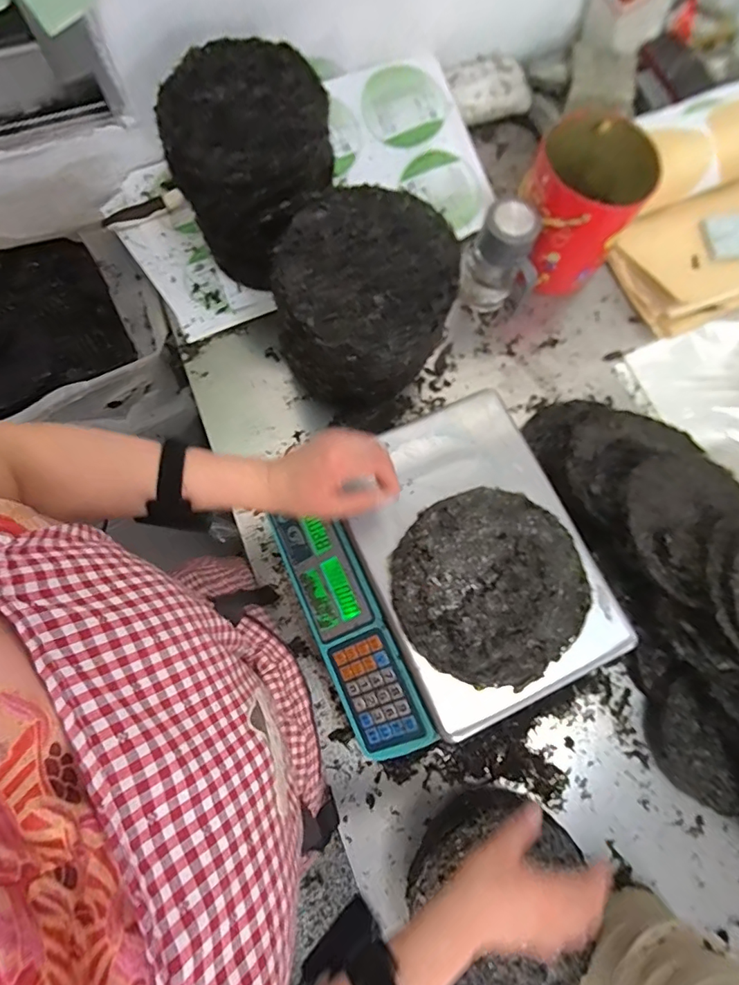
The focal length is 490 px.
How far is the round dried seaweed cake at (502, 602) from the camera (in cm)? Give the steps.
Edges: (484, 486), (484, 689)
Physical size ≈ 21.0 cm
Size in the image = 689 − 486 = 203 px
Distance from the camera = focal length × physical size ÷ size in the image = 490 × 21.0 ÷ 203 = 50.7 cm
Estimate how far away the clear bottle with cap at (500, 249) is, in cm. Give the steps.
Edges: (505, 198), (492, 312)
Physical size ≈ 16.8 cm
Size in the image = √((505 − 492)² + (312 − 198)²) = 115 px
Distance from the camera = focal length × physical size ÷ size in the image = 490 × 16.8 ÷ 115 = 71.6 cm
